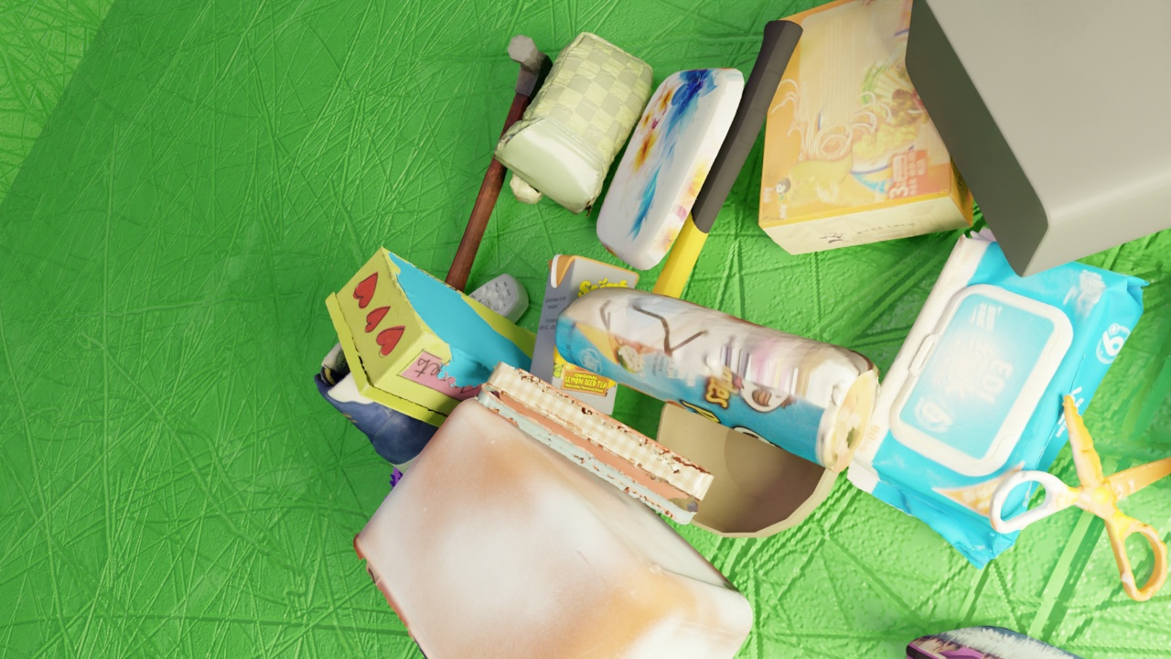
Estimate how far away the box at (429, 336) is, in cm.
74.5
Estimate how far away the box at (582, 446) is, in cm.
62.2
